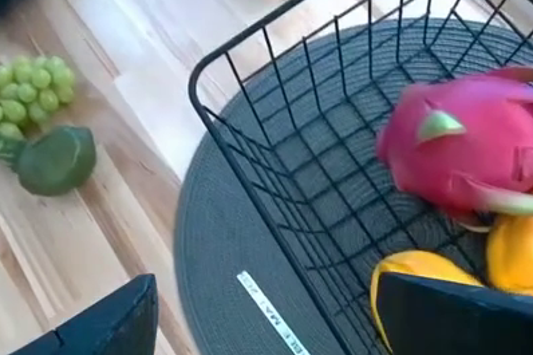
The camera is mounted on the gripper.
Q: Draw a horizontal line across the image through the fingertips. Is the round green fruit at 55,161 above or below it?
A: above
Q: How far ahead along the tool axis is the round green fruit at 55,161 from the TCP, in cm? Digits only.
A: 27.9
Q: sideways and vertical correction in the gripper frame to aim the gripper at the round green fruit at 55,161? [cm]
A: 16.5 left, then 3.3 down
